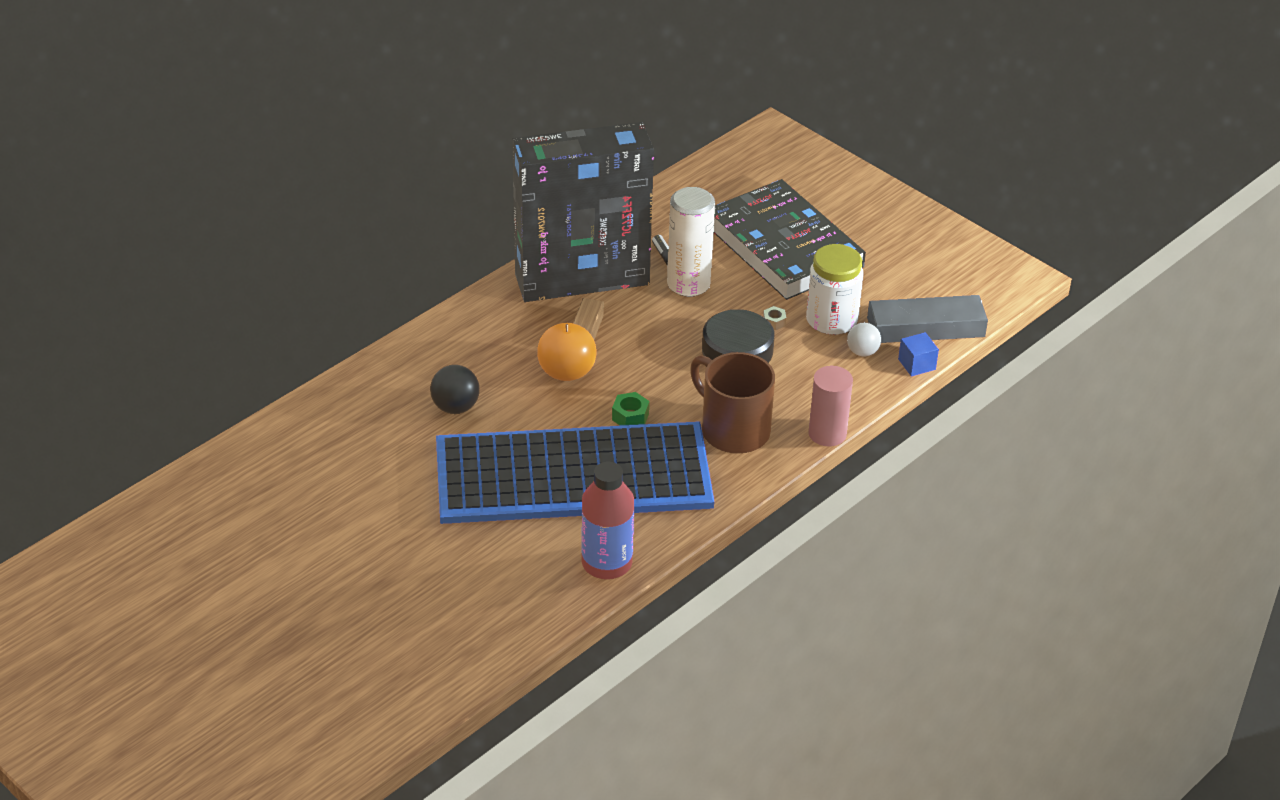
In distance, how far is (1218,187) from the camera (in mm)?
3972

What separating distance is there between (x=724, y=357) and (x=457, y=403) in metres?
0.307

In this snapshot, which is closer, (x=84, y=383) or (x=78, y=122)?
(x=84, y=383)

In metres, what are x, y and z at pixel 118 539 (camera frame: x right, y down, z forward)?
(-0.563, 0.151, 2.436)

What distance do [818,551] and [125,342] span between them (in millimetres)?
2066

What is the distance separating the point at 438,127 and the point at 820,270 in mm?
1552

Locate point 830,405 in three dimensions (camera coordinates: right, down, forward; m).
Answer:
(0.213, 0.006, 2.525)

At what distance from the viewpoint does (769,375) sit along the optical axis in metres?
2.545

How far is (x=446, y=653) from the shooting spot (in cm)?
232.7

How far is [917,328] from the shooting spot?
2.691m

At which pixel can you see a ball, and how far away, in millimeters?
(864, 339), 2656 millimeters

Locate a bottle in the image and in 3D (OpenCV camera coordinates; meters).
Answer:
[607, 523], at (-0.034, 0.129, 2.351)

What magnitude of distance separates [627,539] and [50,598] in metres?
0.610

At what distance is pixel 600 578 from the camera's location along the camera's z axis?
2409 millimetres

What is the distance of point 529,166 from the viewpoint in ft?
8.550

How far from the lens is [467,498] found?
2.470 metres

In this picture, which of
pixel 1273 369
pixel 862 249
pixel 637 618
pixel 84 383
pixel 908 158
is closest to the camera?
pixel 1273 369

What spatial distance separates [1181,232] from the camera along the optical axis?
3.875 metres
